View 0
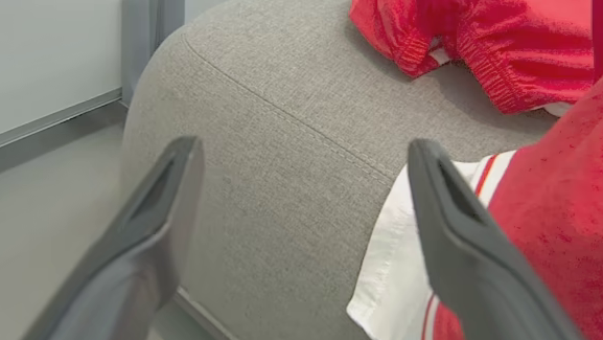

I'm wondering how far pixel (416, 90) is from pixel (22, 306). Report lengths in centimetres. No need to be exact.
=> ~46 centimetres
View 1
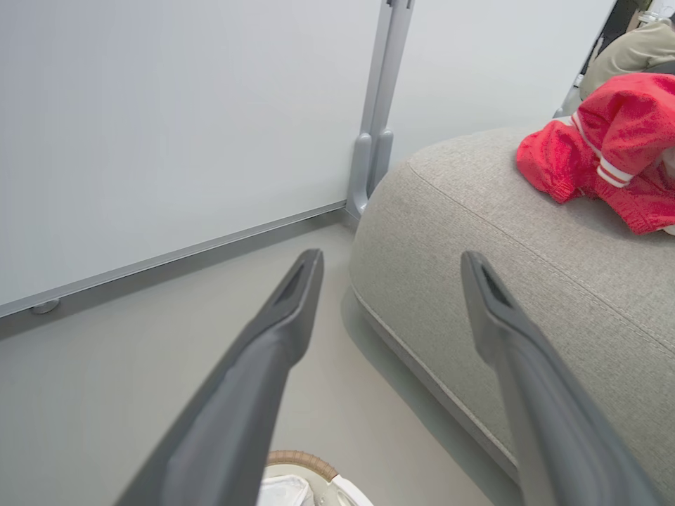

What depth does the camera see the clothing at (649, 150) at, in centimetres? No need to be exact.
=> ~25 centimetres
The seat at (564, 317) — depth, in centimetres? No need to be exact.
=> ~28 centimetres
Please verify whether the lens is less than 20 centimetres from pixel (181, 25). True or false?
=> false
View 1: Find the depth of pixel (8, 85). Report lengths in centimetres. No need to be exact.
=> ~35 centimetres
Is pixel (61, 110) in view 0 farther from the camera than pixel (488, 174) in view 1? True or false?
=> true
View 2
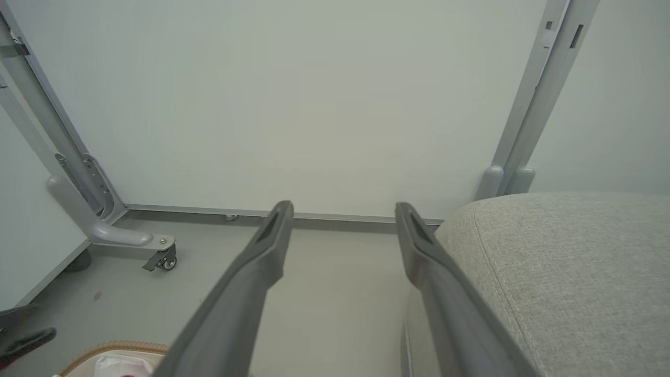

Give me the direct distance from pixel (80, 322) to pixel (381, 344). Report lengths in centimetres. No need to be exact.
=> ~63 centimetres
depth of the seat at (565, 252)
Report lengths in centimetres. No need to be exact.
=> ~21 centimetres
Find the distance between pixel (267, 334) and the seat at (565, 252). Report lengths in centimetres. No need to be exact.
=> ~49 centimetres
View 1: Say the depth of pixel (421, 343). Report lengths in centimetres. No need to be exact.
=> ~43 centimetres
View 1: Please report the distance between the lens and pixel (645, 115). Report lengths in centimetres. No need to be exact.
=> ~25 centimetres
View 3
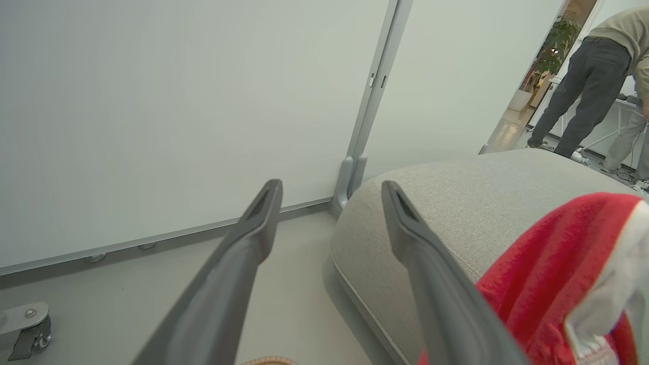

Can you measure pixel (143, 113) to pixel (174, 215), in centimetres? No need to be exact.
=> ~25 centimetres
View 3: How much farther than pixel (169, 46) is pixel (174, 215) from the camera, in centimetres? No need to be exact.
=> ~17 centimetres
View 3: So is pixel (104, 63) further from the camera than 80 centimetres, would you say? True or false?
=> false
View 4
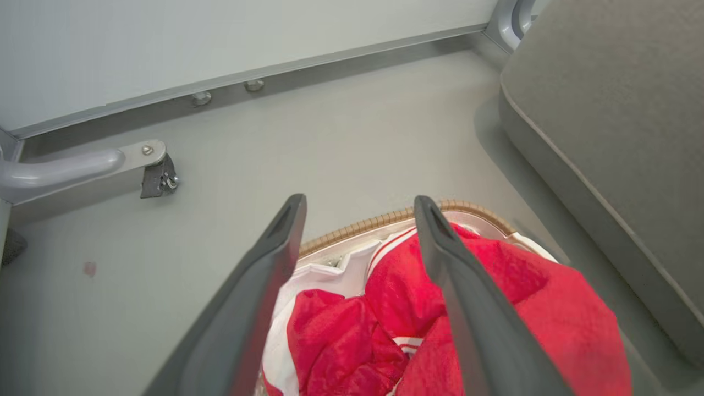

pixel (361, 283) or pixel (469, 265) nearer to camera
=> pixel (469, 265)
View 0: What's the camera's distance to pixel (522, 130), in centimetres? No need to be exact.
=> ~34 centimetres
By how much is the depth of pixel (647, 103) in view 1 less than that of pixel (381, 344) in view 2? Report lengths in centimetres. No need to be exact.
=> 22 centimetres
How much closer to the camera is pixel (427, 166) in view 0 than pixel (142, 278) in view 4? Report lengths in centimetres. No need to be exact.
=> 27 centimetres
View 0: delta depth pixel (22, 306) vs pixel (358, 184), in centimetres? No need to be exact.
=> ~21 centimetres
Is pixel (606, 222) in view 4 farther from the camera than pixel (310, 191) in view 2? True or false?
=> false
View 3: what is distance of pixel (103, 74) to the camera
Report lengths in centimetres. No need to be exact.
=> ~37 centimetres
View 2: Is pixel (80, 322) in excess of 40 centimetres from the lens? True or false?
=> true
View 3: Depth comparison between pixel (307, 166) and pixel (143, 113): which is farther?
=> pixel (307, 166)
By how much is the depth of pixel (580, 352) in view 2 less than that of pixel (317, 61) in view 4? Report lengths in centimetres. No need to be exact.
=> 36 centimetres
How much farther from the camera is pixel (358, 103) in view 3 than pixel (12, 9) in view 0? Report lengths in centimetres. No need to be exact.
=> 18 centimetres
